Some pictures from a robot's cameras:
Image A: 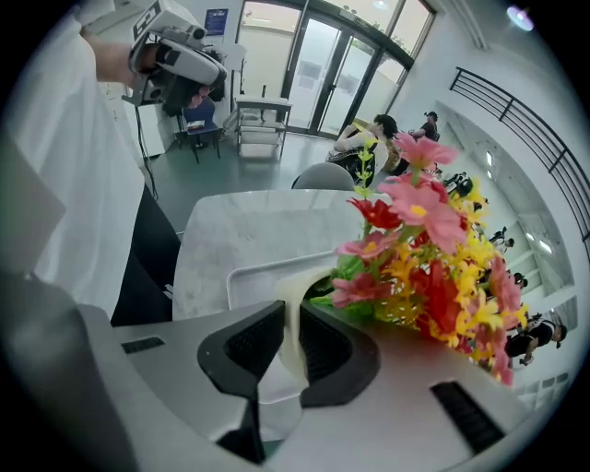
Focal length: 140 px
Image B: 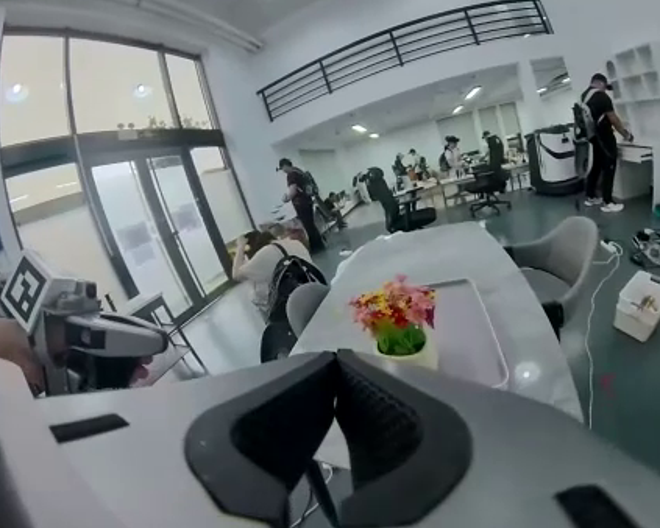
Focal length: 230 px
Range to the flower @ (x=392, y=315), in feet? about 1.3 feet
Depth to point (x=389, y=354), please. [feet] about 1.4 feet
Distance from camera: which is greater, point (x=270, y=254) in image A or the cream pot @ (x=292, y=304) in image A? point (x=270, y=254) in image A
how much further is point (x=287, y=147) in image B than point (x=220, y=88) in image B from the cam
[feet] about 5.6 feet
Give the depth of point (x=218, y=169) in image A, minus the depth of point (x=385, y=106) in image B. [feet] -7.7 feet
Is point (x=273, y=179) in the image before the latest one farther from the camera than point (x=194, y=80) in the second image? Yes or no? no
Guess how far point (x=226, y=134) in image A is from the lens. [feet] about 6.4 feet
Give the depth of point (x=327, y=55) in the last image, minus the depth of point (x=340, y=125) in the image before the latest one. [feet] 2.5 feet
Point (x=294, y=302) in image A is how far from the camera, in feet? about 0.3 feet
